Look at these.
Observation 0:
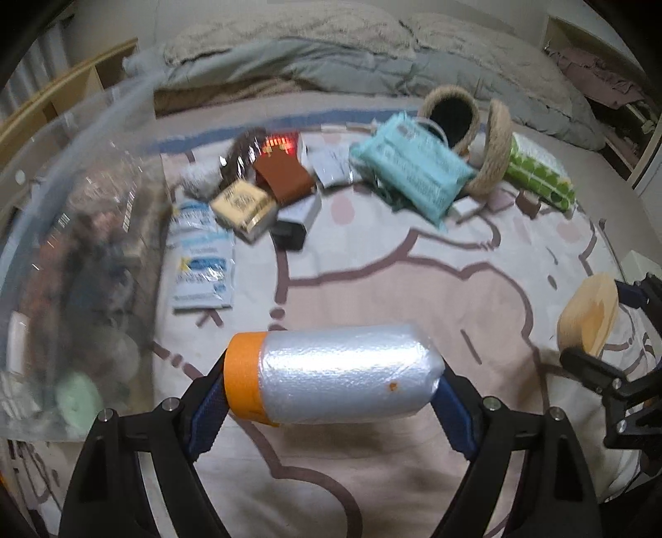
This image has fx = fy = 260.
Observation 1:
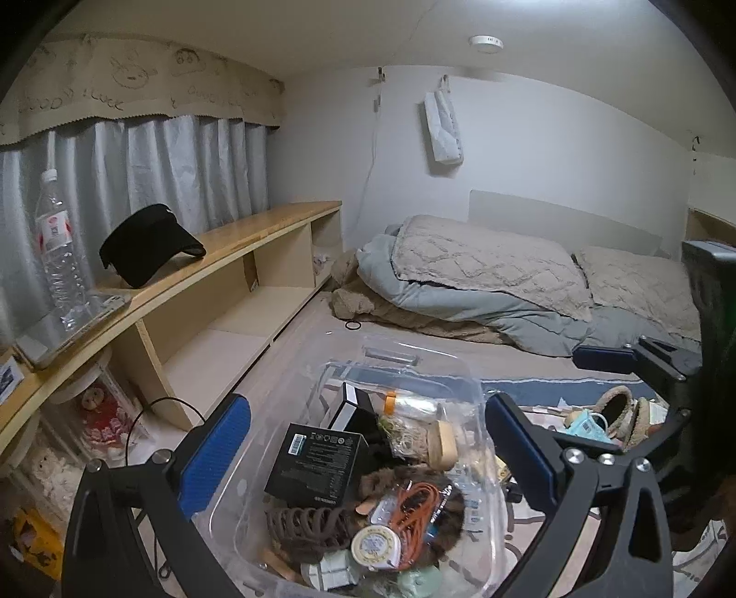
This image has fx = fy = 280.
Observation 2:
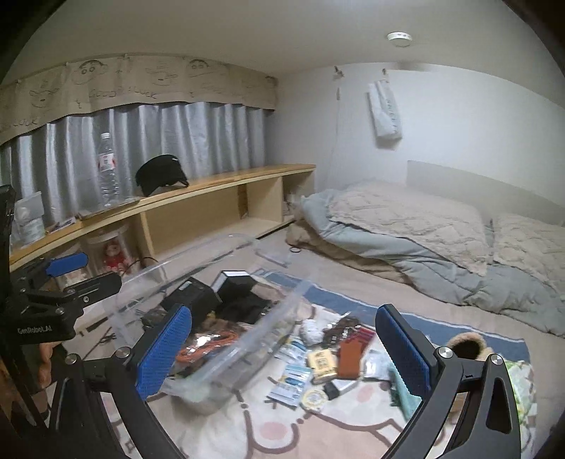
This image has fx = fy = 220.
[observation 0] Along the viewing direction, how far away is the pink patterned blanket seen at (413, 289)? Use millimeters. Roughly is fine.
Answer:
237 millimetres
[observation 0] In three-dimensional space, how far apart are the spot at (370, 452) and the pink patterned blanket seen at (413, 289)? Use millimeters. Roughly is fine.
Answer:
153 millimetres
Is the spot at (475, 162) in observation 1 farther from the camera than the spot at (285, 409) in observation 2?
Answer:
yes
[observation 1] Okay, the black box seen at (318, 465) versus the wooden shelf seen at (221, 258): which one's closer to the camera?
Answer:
the black box
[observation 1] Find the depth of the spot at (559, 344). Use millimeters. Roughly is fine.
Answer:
710 millimetres
